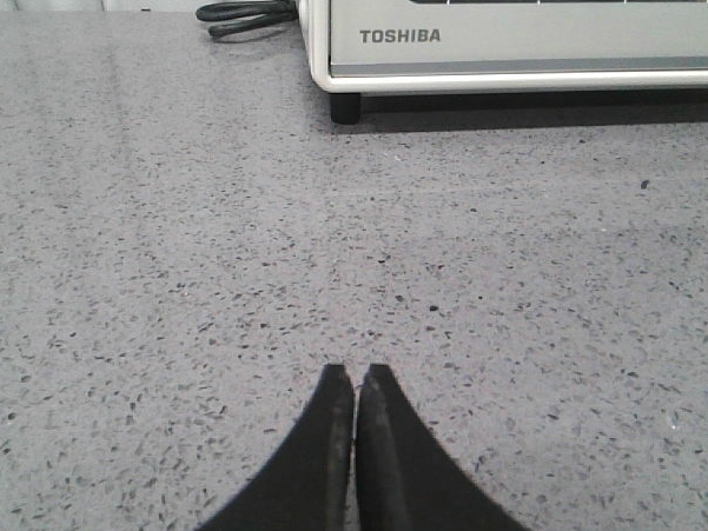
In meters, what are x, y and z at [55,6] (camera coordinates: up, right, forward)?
(0.240, -0.275, 0.534)

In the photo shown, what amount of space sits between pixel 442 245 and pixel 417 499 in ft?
0.522

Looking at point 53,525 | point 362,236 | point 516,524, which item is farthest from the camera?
point 362,236

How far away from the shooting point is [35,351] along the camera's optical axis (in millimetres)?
184

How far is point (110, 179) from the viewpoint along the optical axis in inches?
10.65

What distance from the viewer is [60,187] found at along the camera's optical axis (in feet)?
0.867

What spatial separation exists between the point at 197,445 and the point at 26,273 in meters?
0.108

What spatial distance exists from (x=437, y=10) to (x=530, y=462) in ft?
0.691

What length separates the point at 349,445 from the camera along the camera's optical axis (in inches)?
3.37

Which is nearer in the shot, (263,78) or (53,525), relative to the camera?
(53,525)

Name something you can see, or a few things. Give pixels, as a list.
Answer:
- black power cord (245, 15)

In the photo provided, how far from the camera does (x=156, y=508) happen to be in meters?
0.143

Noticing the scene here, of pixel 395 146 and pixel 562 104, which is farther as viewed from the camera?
pixel 562 104

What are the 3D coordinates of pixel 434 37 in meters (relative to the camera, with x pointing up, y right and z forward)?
(0.112, 0.039, 0.281)

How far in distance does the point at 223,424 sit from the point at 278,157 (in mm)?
157

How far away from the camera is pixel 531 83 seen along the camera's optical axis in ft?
0.963

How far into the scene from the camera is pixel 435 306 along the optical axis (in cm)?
19.7

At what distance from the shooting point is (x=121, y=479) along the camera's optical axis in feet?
0.489
